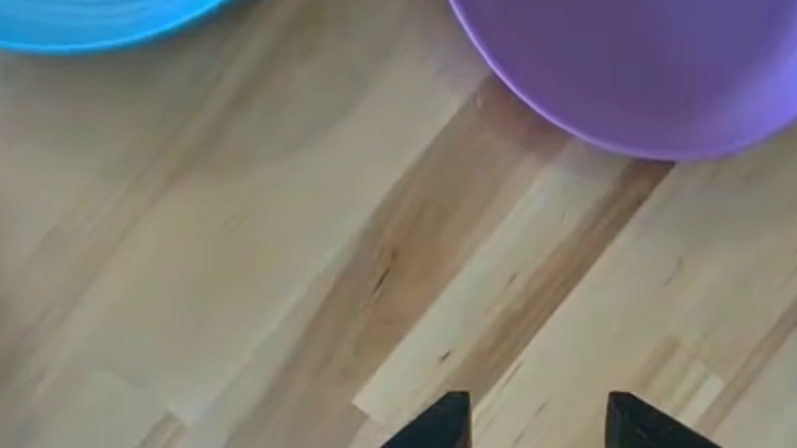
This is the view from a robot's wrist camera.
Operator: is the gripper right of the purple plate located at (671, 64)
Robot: Nope.
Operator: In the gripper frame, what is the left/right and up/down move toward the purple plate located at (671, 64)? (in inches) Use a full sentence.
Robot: To center the purple plate located at (671, 64) on the tool axis, the gripper moves 2.7 inches to the right and 2.7 inches up.
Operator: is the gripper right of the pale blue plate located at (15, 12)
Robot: Yep.
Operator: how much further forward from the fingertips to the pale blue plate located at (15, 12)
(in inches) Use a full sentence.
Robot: The along-axis distance from the fingertips to the pale blue plate located at (15, 12) works out to 5.2 inches.
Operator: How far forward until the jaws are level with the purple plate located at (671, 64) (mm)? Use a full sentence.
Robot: The approach-axis offset between the TCP and the purple plate located at (671, 64) is 193 millimeters.
